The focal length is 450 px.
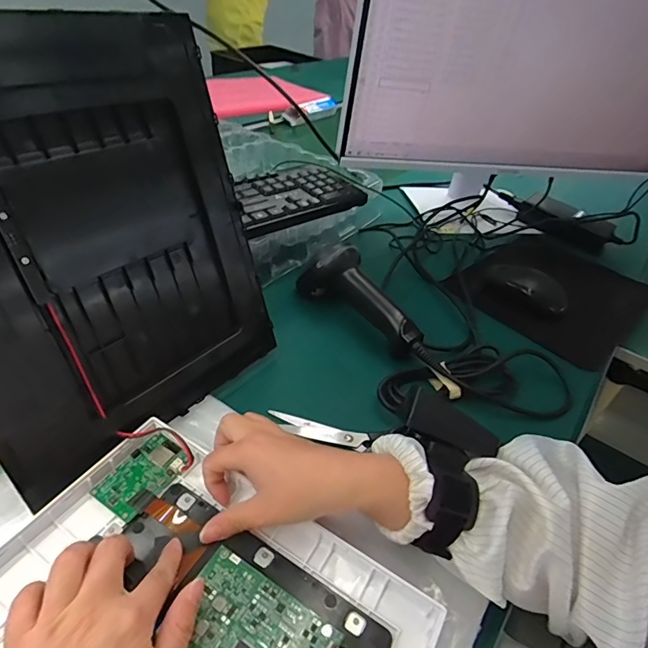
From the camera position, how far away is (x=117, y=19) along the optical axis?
300 mm

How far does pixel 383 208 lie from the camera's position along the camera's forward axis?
0.72 meters

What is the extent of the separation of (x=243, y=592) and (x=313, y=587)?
44mm

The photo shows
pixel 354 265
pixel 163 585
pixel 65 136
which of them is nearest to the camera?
pixel 163 585

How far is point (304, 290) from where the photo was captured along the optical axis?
0.54m

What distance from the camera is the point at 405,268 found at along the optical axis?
590 mm

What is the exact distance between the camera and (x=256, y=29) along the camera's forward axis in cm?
234.6

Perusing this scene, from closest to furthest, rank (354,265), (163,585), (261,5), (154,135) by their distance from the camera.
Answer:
(163,585), (154,135), (354,265), (261,5)

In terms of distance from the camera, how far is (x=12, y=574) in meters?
0.28

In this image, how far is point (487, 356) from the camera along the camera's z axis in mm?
493

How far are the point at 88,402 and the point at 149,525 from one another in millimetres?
97

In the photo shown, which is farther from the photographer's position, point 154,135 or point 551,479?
point 154,135

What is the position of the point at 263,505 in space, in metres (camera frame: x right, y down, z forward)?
(-0.040, 0.118, 0.290)

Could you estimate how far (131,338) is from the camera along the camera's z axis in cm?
34.5

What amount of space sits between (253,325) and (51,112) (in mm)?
229

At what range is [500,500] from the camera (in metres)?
0.28

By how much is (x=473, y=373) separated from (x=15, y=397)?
39.7 cm

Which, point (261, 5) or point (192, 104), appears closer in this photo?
point (192, 104)

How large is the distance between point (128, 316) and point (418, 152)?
0.49 m

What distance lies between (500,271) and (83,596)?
55.7 centimetres

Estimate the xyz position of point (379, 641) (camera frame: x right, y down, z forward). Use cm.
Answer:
(3.4, 19.1, 26.9)

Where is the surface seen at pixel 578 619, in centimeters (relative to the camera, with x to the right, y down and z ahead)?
(15.4, 17.9, 27.1)

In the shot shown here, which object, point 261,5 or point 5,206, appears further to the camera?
point 261,5
